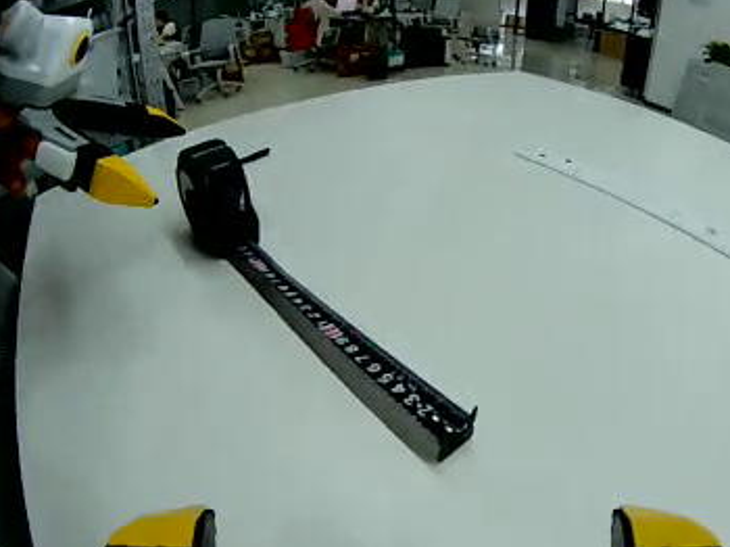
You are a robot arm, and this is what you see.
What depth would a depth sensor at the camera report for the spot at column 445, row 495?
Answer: 18.1 cm
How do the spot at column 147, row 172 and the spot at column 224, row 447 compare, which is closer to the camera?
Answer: the spot at column 224, row 447
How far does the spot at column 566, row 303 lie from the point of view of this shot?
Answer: 28.6 cm
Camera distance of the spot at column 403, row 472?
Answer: 19.3 cm
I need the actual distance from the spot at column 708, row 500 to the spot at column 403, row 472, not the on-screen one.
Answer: 16.3 cm
